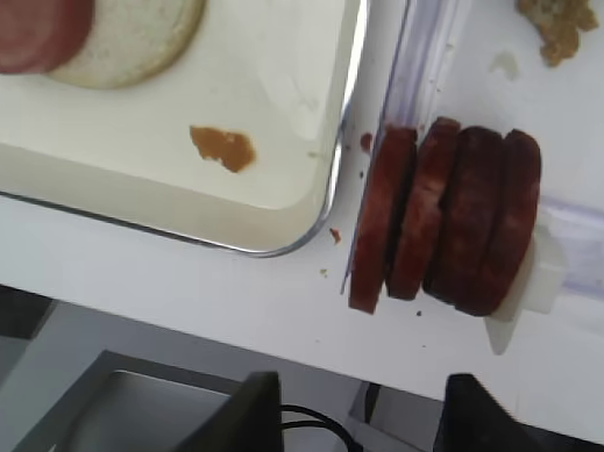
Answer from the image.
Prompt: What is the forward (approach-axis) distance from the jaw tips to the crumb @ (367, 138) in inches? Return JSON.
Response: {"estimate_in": 4.6}

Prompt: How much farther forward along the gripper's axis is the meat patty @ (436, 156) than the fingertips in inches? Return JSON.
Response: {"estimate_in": 2.4}

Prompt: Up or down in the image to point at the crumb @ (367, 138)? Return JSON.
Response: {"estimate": "up"}

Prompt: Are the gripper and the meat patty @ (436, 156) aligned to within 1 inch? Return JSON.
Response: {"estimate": false}

